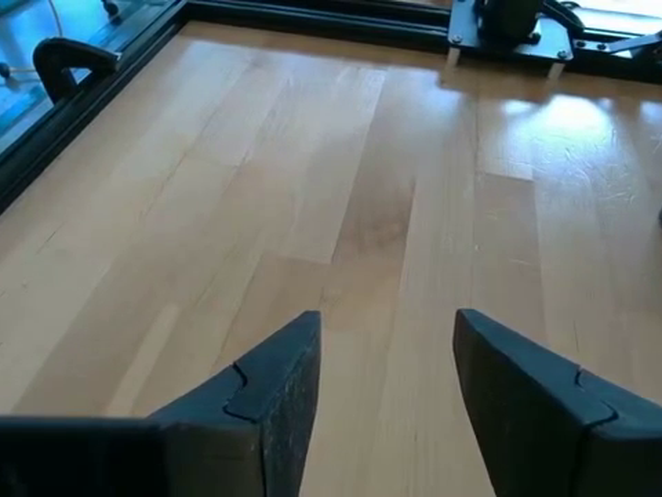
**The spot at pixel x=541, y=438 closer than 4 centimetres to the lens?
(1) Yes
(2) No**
2

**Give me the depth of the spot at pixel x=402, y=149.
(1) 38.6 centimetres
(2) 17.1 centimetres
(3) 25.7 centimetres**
1

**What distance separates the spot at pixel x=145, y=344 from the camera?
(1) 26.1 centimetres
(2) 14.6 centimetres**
1

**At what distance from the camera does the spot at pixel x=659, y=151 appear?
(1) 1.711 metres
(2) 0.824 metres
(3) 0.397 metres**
3

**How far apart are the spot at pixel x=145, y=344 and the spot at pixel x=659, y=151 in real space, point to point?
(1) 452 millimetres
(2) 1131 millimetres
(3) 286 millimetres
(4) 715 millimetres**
1

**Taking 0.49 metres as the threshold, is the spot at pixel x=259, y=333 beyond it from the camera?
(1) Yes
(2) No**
2

